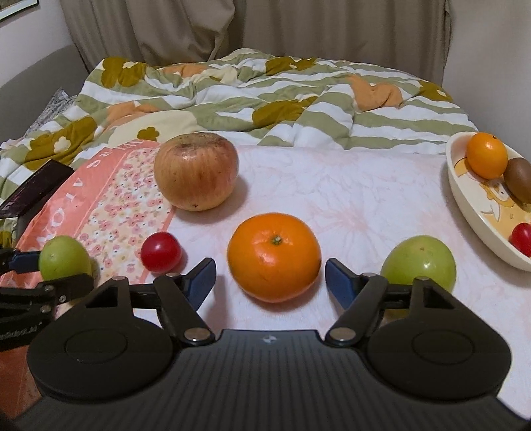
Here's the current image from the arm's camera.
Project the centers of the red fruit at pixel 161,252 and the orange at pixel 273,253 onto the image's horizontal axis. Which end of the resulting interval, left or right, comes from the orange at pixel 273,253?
right
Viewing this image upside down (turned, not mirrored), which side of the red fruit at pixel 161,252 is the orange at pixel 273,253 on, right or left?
left
